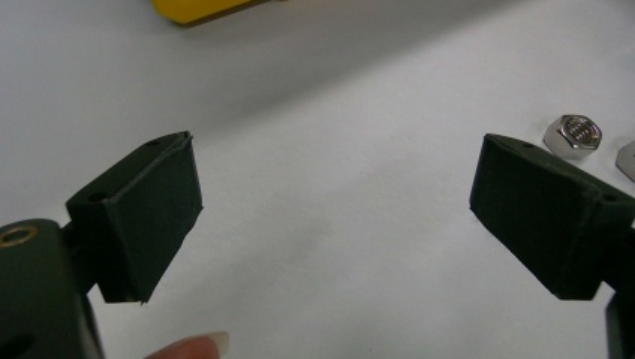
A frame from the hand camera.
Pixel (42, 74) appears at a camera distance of 18.6 cm.
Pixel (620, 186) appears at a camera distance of 16.6 cm.
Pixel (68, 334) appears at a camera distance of 4.5 cm.
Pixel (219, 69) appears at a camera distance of 19.2 cm.
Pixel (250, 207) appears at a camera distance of 15.5 cm.
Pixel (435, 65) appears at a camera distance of 20.0 cm.
